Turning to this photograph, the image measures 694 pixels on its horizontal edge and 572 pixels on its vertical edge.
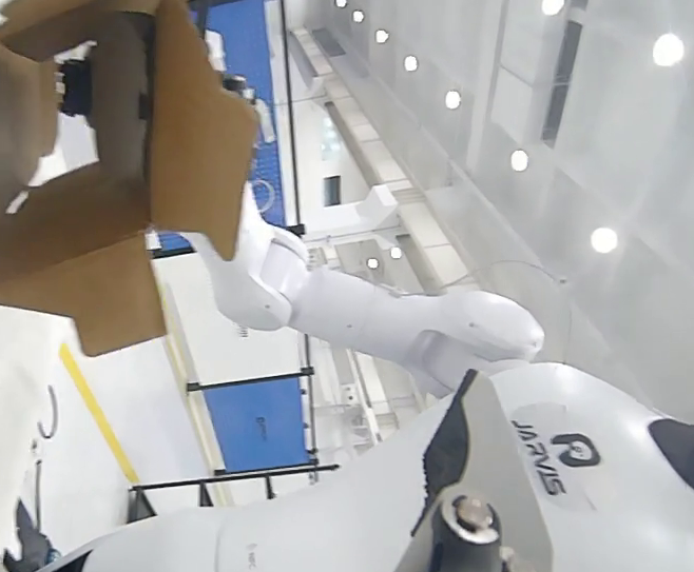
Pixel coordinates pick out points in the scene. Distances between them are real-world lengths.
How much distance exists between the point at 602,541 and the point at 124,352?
2.655 m

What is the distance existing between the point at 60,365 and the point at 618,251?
168.34 inches

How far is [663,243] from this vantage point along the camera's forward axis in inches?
167.90

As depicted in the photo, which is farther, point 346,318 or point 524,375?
point 346,318

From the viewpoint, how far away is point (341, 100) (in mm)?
6671

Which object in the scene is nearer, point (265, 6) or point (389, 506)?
point (389, 506)

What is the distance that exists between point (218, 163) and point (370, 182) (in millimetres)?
6354

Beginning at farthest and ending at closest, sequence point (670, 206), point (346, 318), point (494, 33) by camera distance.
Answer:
point (494, 33)
point (670, 206)
point (346, 318)

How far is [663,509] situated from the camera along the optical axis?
1.353ft

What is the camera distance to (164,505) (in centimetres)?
257.8

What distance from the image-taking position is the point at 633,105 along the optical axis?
426.0 centimetres

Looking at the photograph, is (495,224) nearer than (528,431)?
No

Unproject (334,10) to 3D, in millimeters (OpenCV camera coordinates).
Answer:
(-175, -3519, 7015)

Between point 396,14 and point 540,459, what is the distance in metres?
6.777

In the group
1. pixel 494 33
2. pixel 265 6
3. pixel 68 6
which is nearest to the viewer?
pixel 68 6

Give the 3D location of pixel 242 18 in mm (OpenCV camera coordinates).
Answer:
(-545, -1414, 2765)

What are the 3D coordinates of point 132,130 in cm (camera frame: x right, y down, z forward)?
(-7.7, -5.9, 18.0)

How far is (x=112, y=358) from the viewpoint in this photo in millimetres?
2400

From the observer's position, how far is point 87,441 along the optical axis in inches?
74.37

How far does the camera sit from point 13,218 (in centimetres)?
17.3

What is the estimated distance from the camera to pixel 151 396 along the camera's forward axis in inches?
118.80

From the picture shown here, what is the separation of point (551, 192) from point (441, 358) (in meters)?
4.785

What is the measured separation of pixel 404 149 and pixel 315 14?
2.223 metres
